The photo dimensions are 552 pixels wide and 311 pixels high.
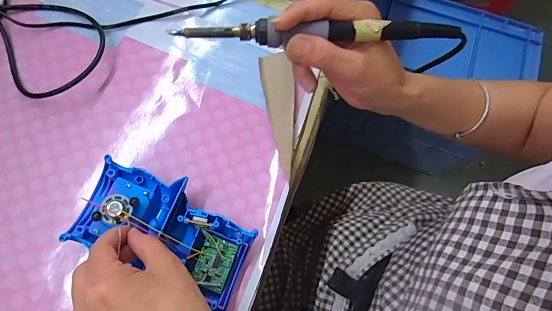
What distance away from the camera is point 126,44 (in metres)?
0.371

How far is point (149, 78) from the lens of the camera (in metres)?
0.363

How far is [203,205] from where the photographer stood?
0.330 metres

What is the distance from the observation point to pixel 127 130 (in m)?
0.341

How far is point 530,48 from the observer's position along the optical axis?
0.885 m

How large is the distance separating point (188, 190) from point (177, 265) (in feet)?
0.349

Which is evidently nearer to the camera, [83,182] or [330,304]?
[83,182]

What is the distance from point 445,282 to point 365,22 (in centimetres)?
18.5

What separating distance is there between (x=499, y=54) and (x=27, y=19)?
1019 mm

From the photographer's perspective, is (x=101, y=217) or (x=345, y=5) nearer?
(x=345, y=5)

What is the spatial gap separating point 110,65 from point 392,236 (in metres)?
0.387

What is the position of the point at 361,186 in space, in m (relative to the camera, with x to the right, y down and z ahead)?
(0.128, 0.047, 0.529)

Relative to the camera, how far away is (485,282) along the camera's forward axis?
0.691 ft

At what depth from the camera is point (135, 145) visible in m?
0.337

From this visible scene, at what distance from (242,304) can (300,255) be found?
0.207 metres

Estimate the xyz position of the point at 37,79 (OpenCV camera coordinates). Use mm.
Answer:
(-264, -84, 348)

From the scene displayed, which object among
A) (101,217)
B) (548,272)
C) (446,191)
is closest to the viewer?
(548,272)

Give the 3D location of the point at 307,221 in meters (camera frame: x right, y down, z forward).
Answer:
(0.045, 0.099, 0.511)

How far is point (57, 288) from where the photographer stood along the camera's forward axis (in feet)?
0.954

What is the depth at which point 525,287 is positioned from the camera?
0.197 metres

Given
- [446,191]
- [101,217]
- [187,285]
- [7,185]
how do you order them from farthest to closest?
[446,191] → [7,185] → [101,217] → [187,285]

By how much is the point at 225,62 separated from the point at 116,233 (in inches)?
8.49

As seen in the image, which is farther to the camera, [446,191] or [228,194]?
[446,191]
